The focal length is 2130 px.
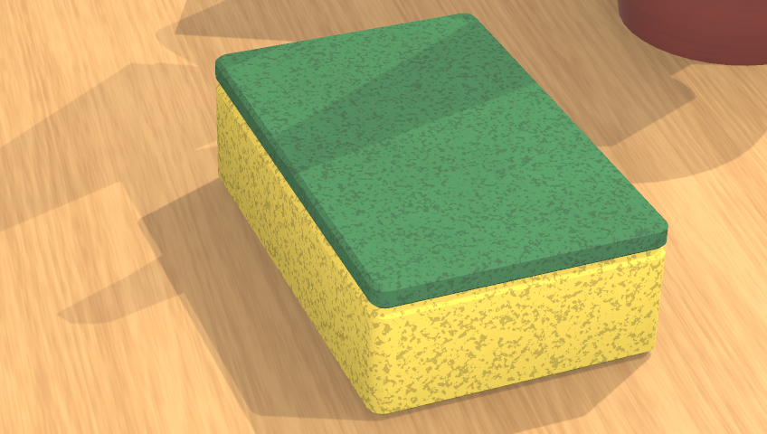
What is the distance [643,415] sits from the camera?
463 millimetres

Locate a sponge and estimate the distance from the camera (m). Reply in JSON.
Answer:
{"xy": [436, 211], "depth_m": 0.466}

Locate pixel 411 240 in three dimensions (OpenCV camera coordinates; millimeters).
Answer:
(6, 5, 456)

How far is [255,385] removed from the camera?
18.49 inches

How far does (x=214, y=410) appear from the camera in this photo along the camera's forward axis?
0.462 metres

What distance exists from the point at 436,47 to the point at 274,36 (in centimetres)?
8.9

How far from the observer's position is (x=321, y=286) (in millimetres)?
474

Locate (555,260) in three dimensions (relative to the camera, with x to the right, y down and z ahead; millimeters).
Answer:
(37, 9, 455)

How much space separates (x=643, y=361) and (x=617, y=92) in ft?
0.400

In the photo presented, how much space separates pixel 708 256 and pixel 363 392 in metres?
0.103

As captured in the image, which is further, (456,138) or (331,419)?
(456,138)

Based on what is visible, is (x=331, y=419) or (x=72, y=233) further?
(x=72, y=233)

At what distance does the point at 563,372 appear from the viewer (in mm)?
474

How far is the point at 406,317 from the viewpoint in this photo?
447 mm

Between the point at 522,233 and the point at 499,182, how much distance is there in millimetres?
21

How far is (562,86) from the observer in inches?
23.01

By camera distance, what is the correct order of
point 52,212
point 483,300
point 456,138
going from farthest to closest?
point 52,212 > point 456,138 > point 483,300

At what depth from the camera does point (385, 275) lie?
0.445 meters
